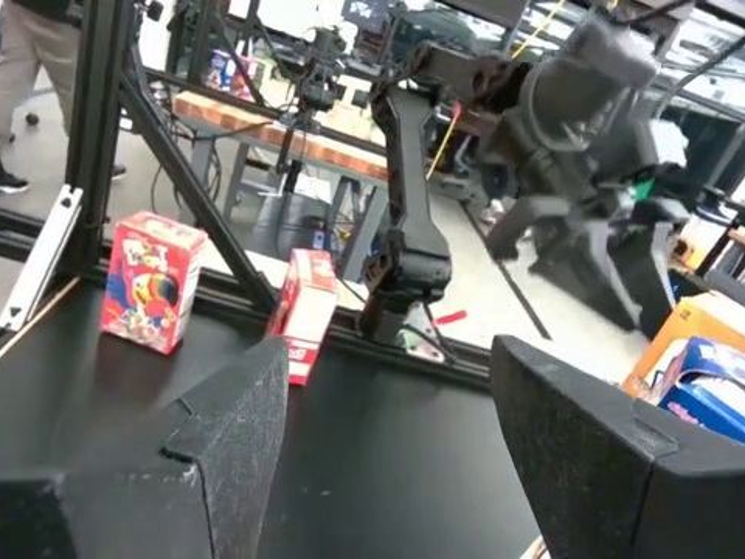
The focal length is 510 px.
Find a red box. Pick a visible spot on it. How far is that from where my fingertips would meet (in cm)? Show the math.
Where the fingertips would meet: at (401, 362), depth ≈ 10.9 cm
Red box: at (159, 246), depth ≈ 45.7 cm
Ahead = object depth − fingertip depth = 45.7 − 10.9 = 34.8 cm
Right of the fingertips ≈ -18.6 cm
Down from the fingertips ≈ -4.6 cm
Total distance = √(ahead² + right² + down²) = √(34.8² + (-18.6)² + (-4.6)²) = 39.7 cm
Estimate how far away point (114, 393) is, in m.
0.439
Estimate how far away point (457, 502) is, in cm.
46.1
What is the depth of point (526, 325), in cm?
288.0
